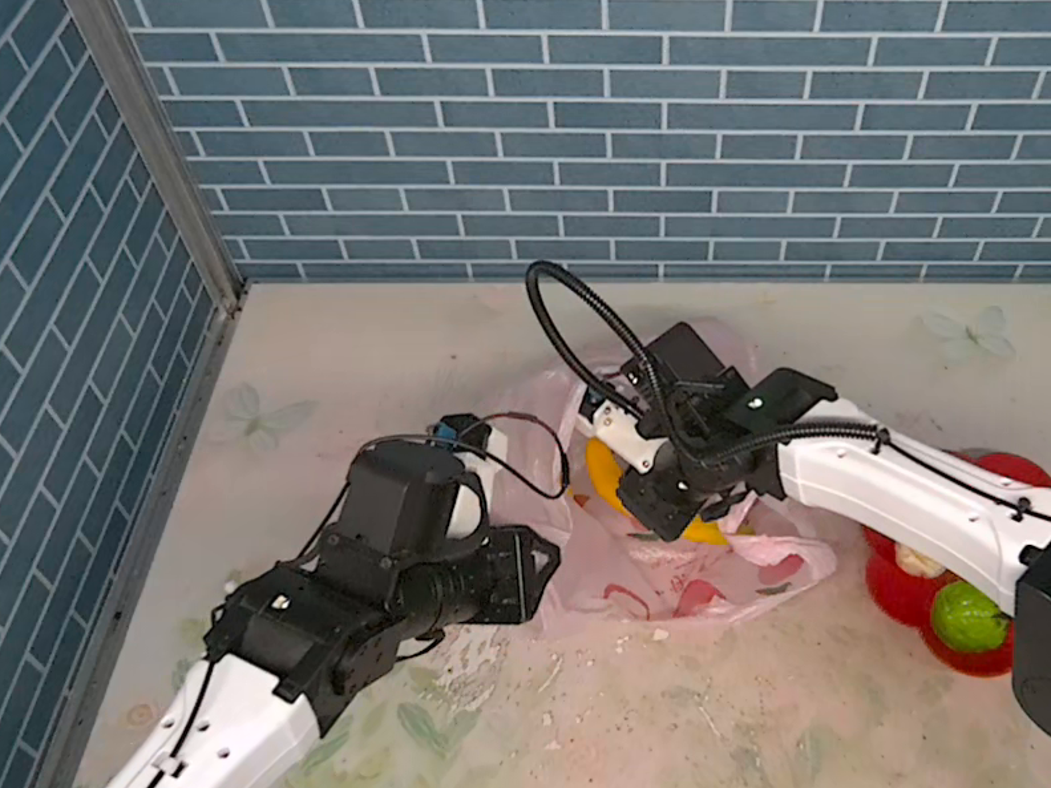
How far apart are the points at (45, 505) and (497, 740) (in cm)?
47.5
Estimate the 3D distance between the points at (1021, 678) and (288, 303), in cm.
99.0
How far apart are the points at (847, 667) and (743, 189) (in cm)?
55.3
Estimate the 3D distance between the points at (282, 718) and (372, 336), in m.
0.76
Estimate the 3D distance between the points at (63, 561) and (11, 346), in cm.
22.0
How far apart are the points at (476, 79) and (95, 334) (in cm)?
46.6
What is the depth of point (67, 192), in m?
0.94
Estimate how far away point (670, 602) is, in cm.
95.0
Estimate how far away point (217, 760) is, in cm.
47.2
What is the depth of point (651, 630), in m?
0.94
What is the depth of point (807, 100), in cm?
106.6
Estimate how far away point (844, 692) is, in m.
0.91
